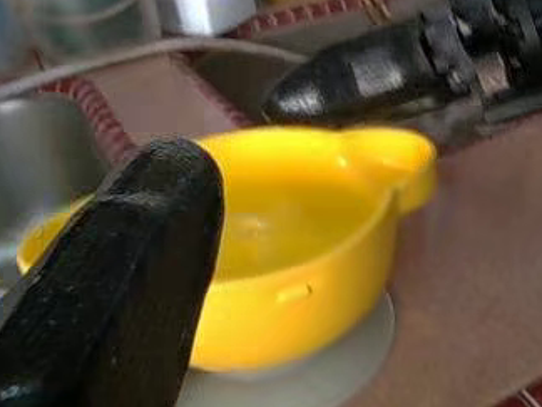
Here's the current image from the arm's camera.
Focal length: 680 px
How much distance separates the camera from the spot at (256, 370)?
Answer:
240 mm
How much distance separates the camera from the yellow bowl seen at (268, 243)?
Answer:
288 mm
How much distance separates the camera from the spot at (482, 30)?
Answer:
232 mm
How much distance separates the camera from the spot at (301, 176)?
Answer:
291 mm
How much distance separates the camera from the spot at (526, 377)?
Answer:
234 mm
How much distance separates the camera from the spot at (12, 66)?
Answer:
604 mm
